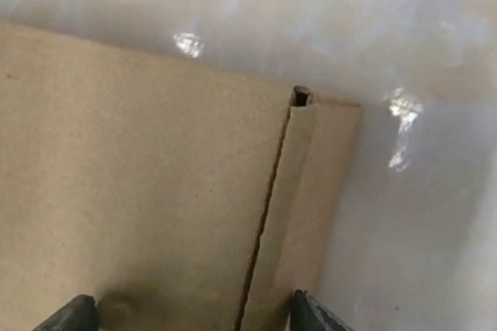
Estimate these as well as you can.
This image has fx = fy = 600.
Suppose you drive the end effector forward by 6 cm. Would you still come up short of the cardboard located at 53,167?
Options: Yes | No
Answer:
No
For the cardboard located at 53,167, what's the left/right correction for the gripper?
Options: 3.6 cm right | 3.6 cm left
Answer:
3.6 cm left
